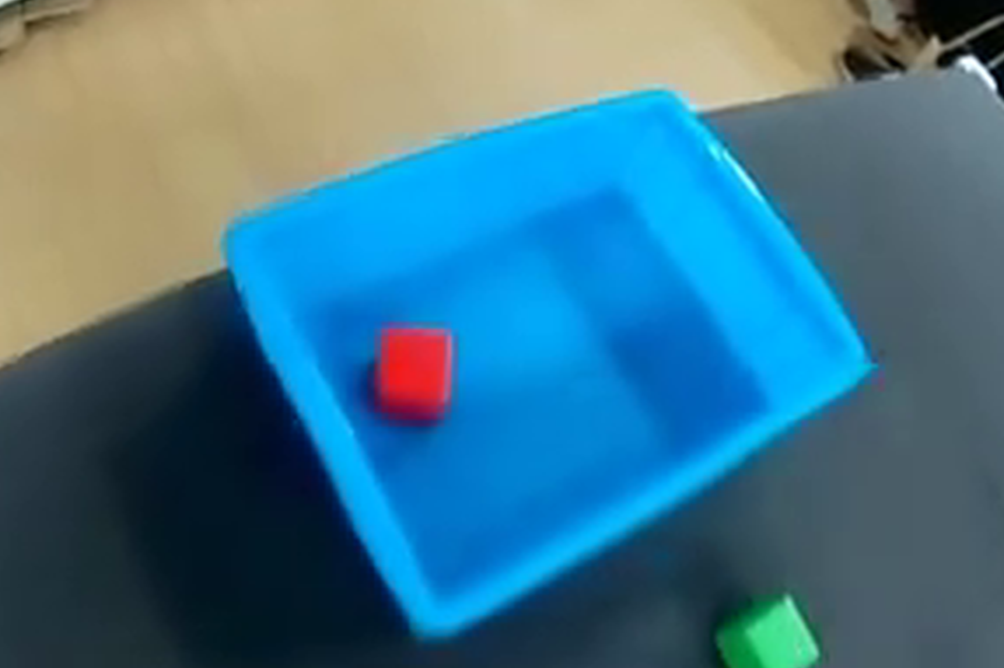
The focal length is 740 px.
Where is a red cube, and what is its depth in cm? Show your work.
Pixel: (414, 351)
Edges: (412, 327), (412, 421)
Span in pixels = 421 - 327 = 94 px
Physical span ≈ 3.8 cm
Depth = focal length · physical span / span in pixels = 740 · 3.8 / 94 = 29.9 cm
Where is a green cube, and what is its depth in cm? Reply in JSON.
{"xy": [764, 645], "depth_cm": 28.8}
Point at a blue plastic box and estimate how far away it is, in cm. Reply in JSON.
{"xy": [624, 295], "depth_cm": 36.0}
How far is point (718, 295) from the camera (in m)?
0.358
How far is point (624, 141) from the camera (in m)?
0.337
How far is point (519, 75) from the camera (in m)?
1.370
